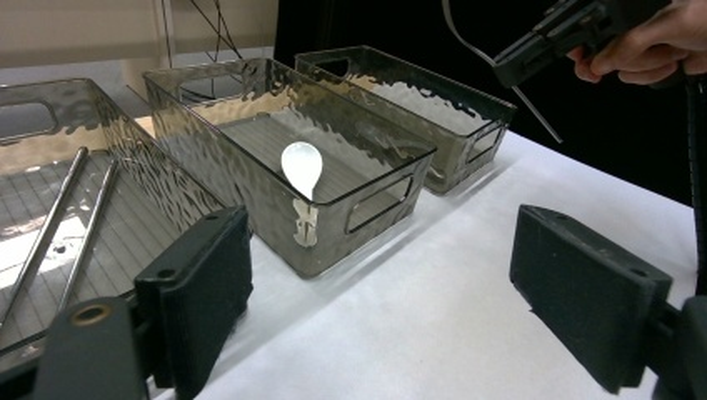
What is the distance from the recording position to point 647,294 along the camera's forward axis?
6.4 centimetres

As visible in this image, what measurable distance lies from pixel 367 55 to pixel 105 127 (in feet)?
1.268

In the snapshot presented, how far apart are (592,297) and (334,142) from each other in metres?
0.365

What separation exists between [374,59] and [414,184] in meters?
0.322

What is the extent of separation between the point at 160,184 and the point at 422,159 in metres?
0.214

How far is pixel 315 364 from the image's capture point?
8.98 inches

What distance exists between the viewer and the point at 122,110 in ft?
0.946

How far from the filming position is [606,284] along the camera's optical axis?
7.1 centimetres

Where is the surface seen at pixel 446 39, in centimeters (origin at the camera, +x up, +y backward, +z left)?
(47.3, -105.7, -27.8)

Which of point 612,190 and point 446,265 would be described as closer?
point 446,265

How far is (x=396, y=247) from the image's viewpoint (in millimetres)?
326

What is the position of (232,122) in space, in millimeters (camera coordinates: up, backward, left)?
(98, -457, 151)

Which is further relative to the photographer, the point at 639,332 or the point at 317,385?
the point at 317,385

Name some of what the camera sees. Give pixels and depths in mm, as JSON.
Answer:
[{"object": "white table cover", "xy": [434, 319], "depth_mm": 270}, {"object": "white spoon", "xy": [302, 167], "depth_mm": 370}]

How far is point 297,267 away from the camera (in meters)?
0.279

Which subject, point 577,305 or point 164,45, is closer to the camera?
point 577,305

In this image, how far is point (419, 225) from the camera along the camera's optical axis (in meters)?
0.357

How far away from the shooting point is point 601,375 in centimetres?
7.3
